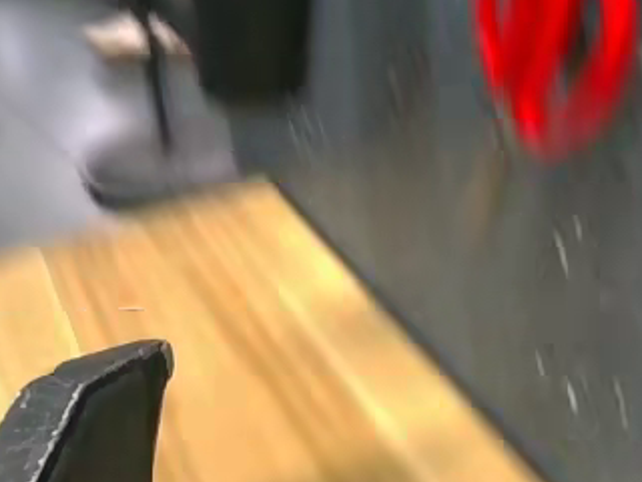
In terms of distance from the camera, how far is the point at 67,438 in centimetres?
7.3

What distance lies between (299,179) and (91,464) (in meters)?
0.526

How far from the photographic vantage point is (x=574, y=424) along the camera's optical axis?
37.8 cm

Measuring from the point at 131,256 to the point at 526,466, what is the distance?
318mm

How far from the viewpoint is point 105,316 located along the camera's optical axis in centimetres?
52.4

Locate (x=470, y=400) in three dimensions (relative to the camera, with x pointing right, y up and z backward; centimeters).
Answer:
(8.7, -9.3, -45.1)

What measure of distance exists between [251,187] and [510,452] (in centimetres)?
32.8

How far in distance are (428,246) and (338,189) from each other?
109 millimetres

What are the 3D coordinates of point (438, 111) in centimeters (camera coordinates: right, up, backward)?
(5.9, 6.4, -39.7)

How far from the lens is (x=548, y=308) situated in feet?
1.214

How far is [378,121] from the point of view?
46.4 centimetres

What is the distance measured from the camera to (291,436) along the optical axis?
432mm

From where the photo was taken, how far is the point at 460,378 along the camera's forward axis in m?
0.464

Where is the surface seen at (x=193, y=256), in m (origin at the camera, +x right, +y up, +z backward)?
(-0.091, -0.011, -0.578)

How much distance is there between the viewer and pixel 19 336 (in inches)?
20.06

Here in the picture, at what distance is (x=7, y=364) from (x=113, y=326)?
0.219ft

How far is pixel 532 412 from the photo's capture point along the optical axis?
1.336 feet

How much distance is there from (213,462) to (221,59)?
20.7 centimetres
